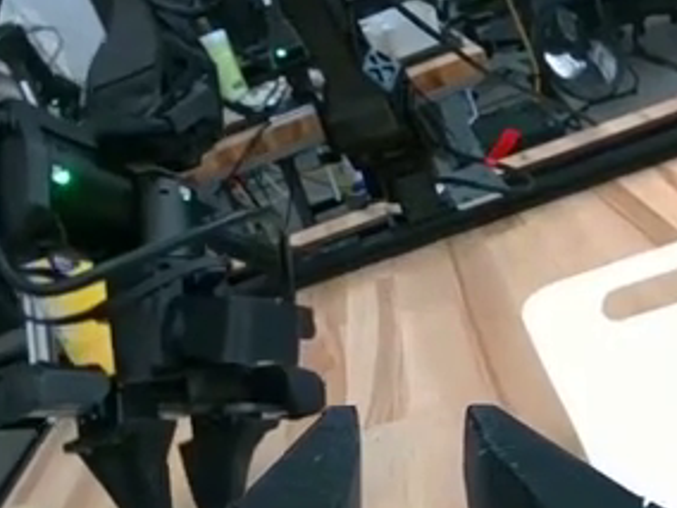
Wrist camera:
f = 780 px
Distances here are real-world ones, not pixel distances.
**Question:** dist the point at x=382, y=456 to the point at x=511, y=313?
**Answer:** 16.2 centimetres

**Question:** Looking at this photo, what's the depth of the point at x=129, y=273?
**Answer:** 37.9 centimetres

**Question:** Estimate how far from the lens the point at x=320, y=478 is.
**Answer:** 7.9 centimetres

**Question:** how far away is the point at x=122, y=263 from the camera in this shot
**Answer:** 36.4 centimetres

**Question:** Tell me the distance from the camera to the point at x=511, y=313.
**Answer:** 55.4 centimetres

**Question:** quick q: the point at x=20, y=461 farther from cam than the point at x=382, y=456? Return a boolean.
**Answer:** true

